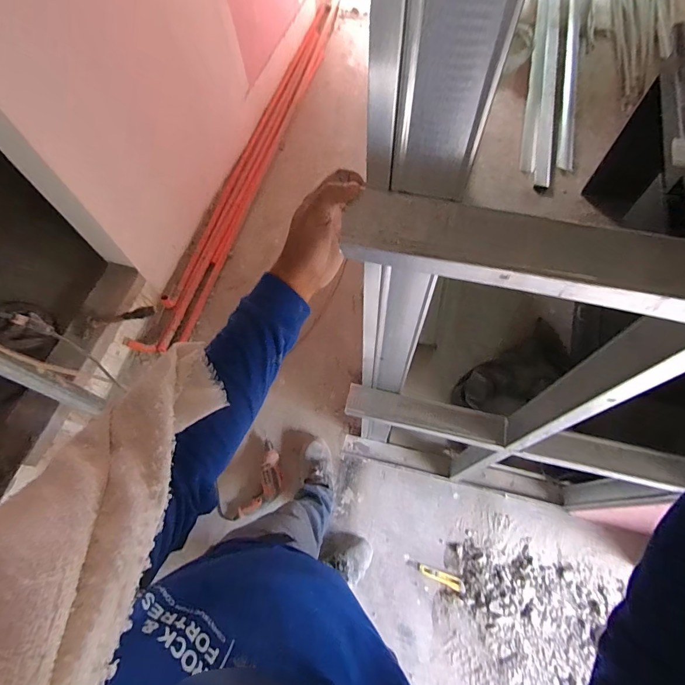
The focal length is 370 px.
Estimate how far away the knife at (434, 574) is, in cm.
127.3
